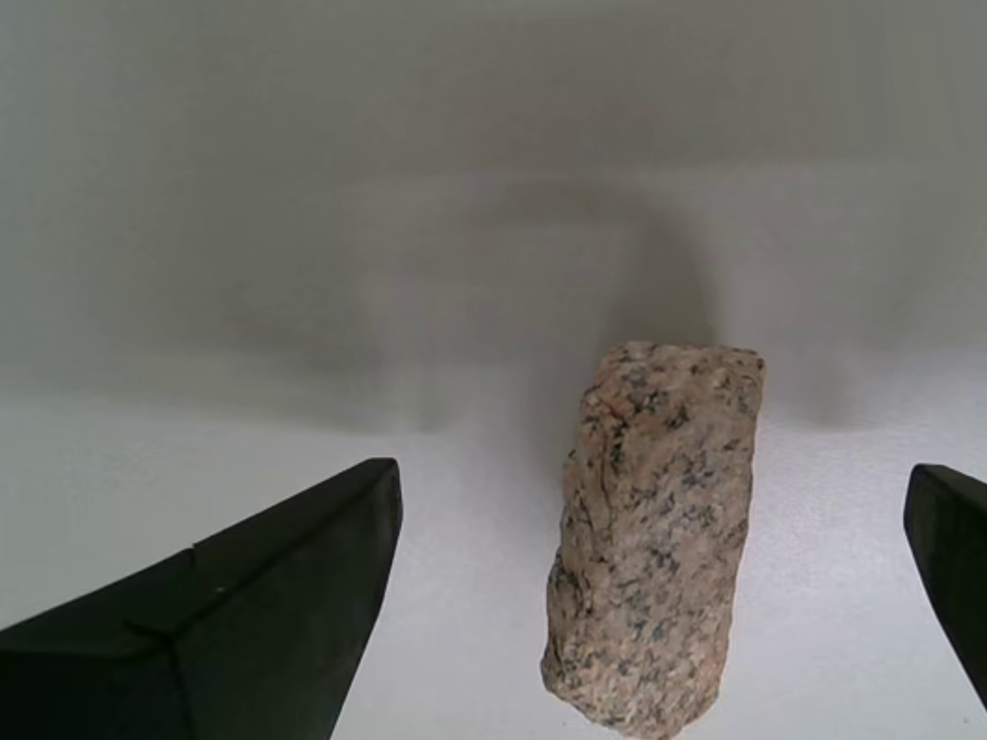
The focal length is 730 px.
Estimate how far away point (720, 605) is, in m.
0.104
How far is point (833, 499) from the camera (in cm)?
12.8
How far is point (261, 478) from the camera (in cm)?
12.4
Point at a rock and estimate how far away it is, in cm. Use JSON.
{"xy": [660, 463], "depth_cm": 8.3}
